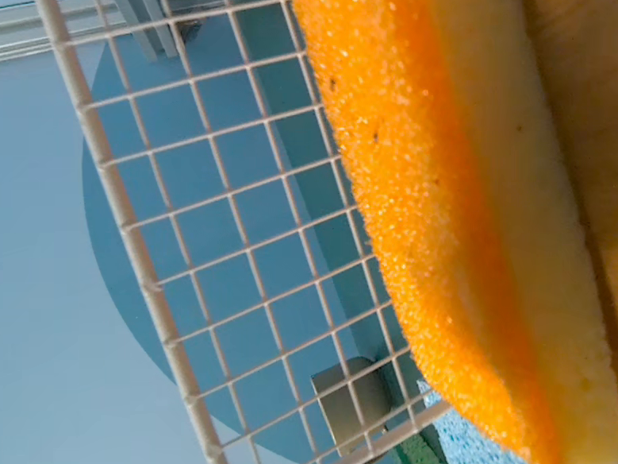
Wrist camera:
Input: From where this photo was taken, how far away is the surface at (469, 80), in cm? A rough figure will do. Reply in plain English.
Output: It's about 7 centimeters away.
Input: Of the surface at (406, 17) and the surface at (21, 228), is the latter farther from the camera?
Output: yep
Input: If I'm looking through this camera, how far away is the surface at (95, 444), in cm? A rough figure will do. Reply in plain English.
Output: Close to 63 centimeters.
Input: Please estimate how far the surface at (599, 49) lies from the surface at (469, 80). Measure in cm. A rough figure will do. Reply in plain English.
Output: Around 2 centimeters.
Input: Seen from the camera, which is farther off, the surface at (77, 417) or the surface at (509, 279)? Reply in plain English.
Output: I think the surface at (77, 417).
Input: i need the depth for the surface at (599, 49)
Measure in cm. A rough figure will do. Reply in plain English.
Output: 6 centimeters.
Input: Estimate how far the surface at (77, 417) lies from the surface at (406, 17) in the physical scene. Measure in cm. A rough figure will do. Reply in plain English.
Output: 63 centimeters or so.
